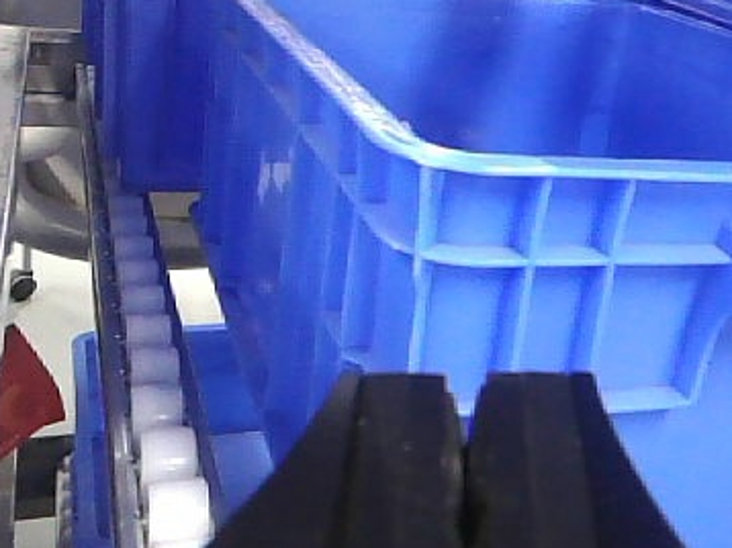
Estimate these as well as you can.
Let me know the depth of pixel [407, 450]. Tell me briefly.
The camera is 4.0 in from pixel [407, 450].
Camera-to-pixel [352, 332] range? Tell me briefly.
13.0 in or so.
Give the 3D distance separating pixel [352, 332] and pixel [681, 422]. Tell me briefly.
Best guess: 4.6 in.
